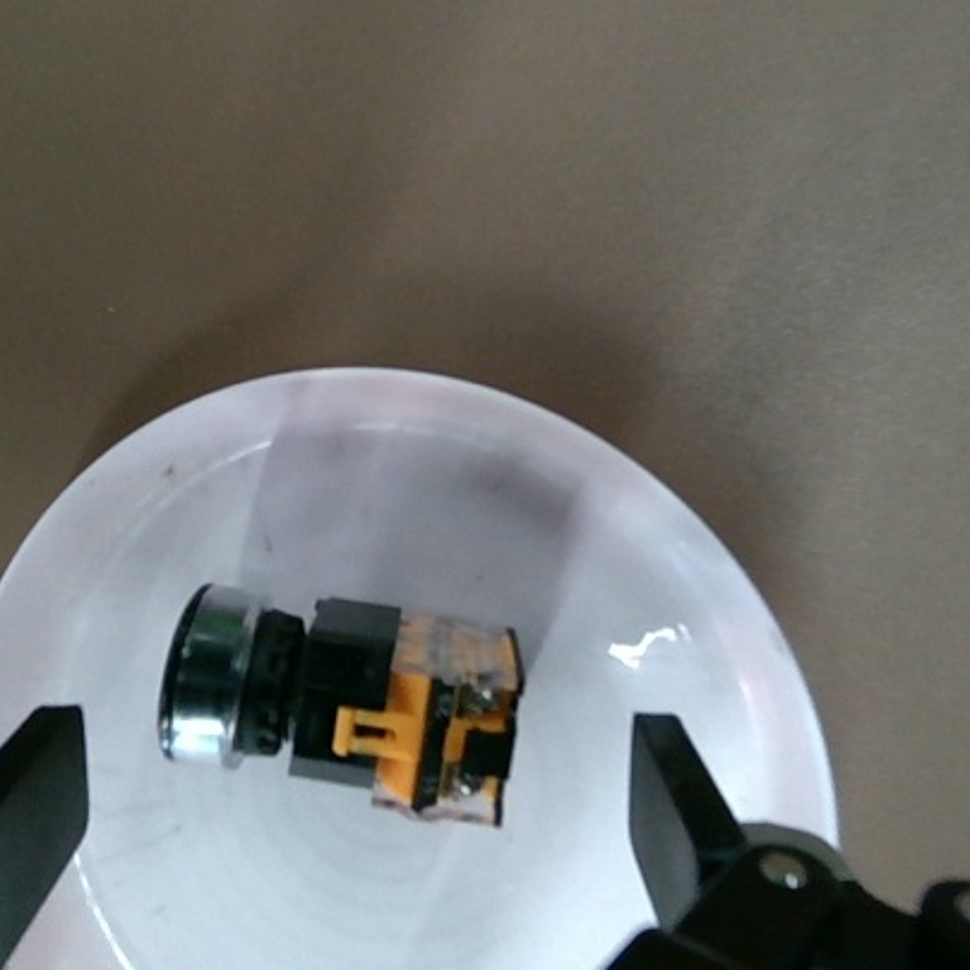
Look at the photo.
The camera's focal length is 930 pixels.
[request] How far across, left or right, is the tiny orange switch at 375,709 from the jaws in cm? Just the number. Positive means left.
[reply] -0.1
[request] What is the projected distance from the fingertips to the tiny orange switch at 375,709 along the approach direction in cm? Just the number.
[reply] 0.8
